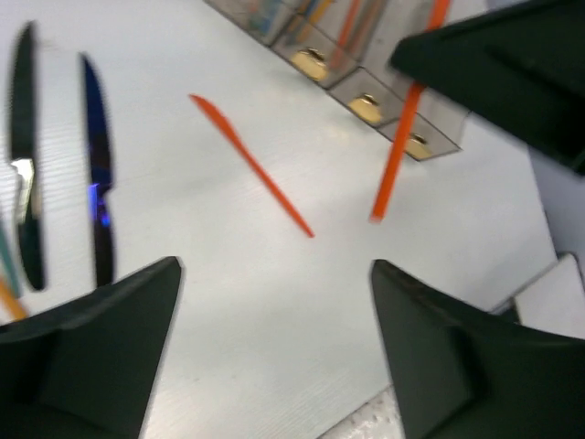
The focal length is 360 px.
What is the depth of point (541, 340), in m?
0.064
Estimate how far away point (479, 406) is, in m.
0.067
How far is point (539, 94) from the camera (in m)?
0.143
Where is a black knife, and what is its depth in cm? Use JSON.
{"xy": [23, 109], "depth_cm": 27.7}
